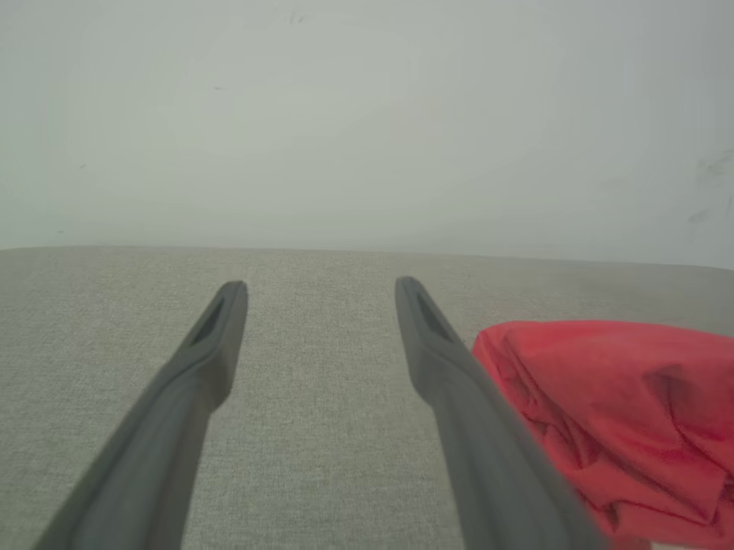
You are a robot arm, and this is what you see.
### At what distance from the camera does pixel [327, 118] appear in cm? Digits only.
52.7

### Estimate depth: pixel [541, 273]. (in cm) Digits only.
44.8

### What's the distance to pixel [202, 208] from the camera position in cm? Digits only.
57.0

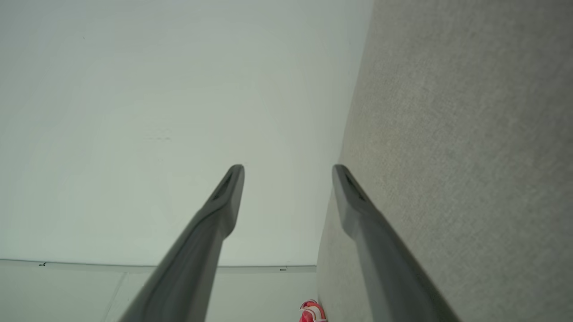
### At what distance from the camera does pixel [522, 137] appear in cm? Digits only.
11.0

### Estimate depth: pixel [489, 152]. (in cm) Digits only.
12.7

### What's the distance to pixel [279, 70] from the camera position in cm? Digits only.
55.9

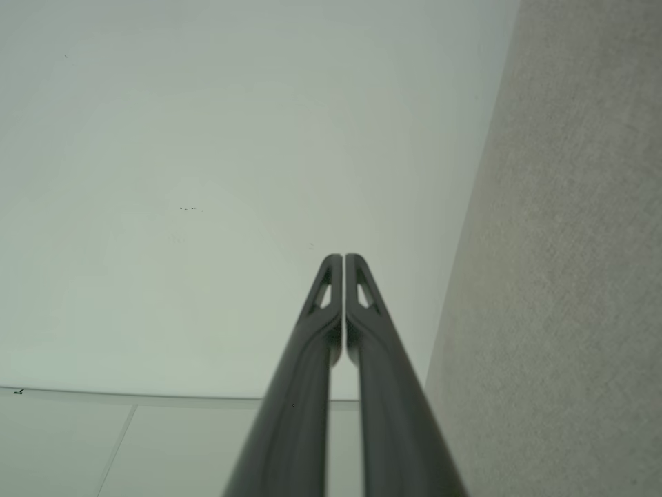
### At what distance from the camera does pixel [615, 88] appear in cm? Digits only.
16.2

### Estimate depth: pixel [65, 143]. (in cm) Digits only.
60.6

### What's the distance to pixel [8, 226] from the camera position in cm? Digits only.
70.9

